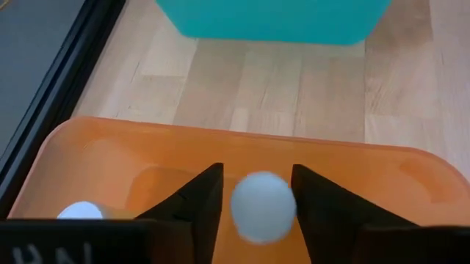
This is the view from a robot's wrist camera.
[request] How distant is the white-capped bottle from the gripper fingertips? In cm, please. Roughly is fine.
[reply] 2
